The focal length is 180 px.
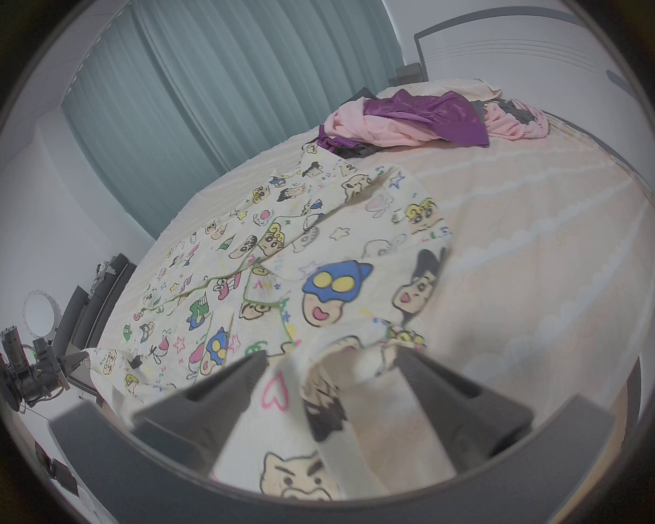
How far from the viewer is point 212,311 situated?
0.609ft

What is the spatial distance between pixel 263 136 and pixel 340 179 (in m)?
1.44

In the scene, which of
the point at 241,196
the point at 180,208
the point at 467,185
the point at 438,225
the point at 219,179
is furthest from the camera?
the point at 180,208

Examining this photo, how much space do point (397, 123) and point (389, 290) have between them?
0.31m

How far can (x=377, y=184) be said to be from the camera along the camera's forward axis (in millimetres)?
208

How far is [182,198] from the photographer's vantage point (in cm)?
144.4

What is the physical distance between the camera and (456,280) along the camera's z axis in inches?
4.39

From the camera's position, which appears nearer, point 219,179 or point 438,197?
point 438,197

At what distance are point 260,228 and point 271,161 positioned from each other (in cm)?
53.3

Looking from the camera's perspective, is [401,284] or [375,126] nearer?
[401,284]

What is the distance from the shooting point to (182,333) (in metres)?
0.18

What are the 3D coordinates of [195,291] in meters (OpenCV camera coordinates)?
(-0.200, 0.045, 0.229)

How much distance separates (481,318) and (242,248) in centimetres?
28.6

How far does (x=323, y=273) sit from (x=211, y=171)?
5.970ft

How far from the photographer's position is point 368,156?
0.32m

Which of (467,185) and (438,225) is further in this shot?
(467,185)

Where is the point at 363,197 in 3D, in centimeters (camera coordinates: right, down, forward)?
(4.6, -8.2, 21.5)

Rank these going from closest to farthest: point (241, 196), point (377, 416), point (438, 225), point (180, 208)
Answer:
point (377, 416) → point (438, 225) → point (241, 196) → point (180, 208)

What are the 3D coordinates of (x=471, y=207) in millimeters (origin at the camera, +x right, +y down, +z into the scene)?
(150, -57, 147)

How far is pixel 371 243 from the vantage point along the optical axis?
0.16 metres

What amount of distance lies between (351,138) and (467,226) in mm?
285

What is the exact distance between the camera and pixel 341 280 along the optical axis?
0.11 m

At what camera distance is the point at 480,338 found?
0.08m
